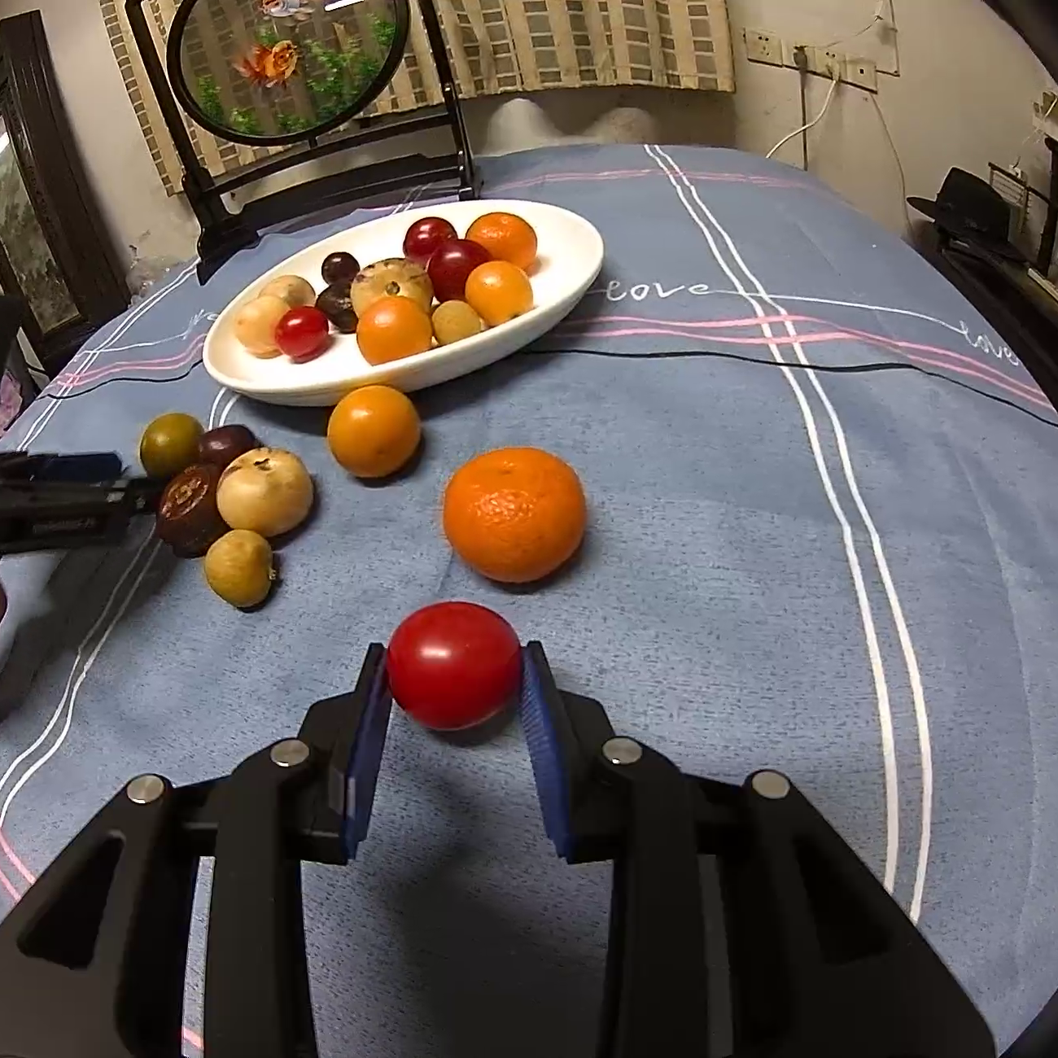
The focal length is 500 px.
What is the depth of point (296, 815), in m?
0.065
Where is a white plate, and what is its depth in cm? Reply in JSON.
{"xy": [570, 251], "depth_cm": 27.0}
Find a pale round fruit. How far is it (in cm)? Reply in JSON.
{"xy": [236, 567], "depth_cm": 16.6}
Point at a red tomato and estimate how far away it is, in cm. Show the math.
Location: (453, 655)
Endpoints: (386, 666), (520, 666)
Size in pixels = 520 - 386 = 134 px
Physical size ~ 3.1 cm
Depth = focal length * physical size / size in pixels = 500 * 3.1 / 134 = 11.6 cm
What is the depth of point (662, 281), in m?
0.255
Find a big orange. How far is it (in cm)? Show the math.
Location: (516, 504)
Endpoints: (443, 515), (585, 515)
Size in pixels = 585 - 443 = 142 px
Physical size ~ 4.3 cm
Depth = focal length * physical size / size in pixels = 500 * 4.3 / 142 = 15.1 cm
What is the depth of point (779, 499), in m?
0.155
